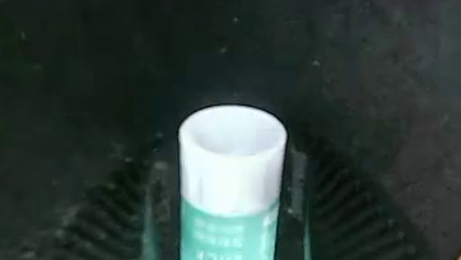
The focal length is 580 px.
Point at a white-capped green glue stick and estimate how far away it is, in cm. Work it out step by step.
Location: (232, 144)
Opposite edges: (182, 243), (275, 243)
Size in pixels = 275 − 182 = 93 px
True size ≈ 1.8 cm
Distance = focal length × true size ÷ size in pixels = 580 × 1.8 ÷ 93 = 11.2 cm
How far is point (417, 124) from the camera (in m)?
0.120
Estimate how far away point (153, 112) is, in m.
0.120
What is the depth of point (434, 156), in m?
0.123
